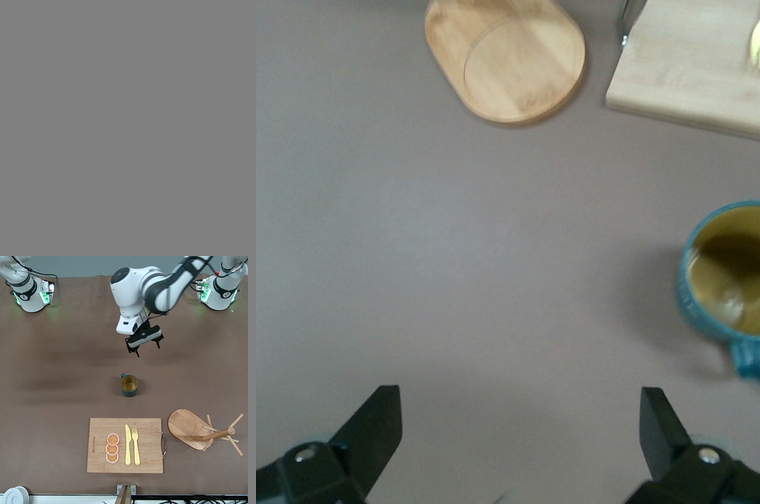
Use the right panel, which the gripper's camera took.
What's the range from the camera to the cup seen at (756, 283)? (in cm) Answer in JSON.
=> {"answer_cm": 31.7}
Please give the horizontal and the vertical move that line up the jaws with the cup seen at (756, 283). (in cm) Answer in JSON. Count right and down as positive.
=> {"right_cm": 17.5, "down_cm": -2.8}
